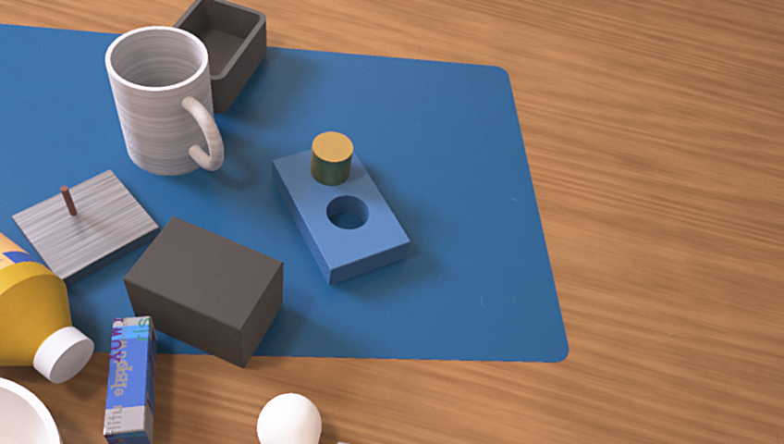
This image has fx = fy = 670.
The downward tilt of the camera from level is 52°.
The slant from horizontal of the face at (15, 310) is 34°.
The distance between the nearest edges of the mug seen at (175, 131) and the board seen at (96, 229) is 2.1 cm.
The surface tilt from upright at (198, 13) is 0°.
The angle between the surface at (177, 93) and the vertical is 0°.
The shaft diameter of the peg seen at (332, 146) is 3.0 cm.
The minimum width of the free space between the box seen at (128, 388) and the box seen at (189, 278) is 0.4 cm.
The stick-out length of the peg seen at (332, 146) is 2.8 cm.
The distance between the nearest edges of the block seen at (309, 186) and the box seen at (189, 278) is 3.6 cm.
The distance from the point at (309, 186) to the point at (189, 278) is 13.0 cm.
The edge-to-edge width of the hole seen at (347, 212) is 3.2 cm.
